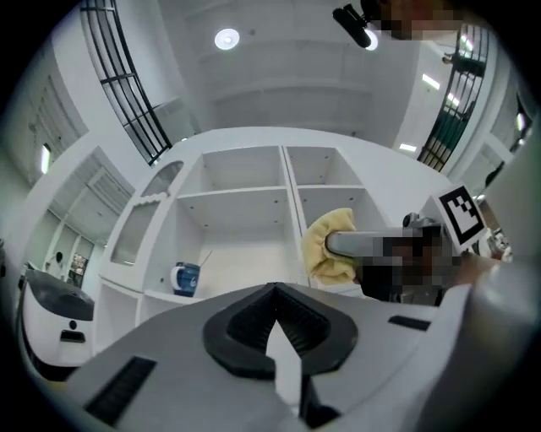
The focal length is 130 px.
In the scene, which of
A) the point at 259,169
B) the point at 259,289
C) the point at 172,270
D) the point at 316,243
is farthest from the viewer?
the point at 259,169

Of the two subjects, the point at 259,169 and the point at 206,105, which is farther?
the point at 206,105

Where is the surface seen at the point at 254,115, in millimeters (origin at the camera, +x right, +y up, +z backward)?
(-513, 3008, -3113)

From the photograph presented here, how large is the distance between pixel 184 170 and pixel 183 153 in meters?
1.372

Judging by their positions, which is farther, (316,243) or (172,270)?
(172,270)

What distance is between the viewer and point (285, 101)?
2.802 m

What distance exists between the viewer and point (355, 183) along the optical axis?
0.451 metres

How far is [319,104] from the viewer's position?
276.2 centimetres

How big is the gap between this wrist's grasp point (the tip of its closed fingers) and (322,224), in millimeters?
94

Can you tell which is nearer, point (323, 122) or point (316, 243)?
point (316, 243)

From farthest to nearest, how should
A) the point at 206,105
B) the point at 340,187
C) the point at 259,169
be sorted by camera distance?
1. the point at 206,105
2. the point at 259,169
3. the point at 340,187

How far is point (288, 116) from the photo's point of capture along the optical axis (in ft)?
10.251

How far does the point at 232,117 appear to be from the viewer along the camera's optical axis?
311.0 cm

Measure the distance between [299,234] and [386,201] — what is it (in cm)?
71.2

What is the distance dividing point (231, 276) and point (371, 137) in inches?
209.51

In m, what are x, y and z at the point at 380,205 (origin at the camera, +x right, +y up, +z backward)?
(0.367, 0.043, -0.357)

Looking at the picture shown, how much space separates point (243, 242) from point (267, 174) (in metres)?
0.395

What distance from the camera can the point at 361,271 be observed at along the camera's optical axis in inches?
5.68

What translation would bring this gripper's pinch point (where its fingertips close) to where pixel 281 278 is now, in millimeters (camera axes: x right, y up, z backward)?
(24, -174, -346)

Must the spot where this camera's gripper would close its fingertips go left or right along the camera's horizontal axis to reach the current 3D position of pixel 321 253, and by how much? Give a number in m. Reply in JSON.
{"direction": "right", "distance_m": 0.057}

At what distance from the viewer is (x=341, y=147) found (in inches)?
40.85

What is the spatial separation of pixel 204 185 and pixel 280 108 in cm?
382.7

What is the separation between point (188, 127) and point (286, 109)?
2.773 meters

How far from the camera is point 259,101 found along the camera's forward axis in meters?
2.813

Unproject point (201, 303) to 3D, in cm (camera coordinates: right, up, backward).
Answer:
(-4.7, -5.7, -6.9)

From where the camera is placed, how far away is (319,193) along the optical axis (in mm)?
412

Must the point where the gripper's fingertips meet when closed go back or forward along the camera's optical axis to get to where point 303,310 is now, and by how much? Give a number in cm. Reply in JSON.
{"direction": "back", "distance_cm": 4.0}
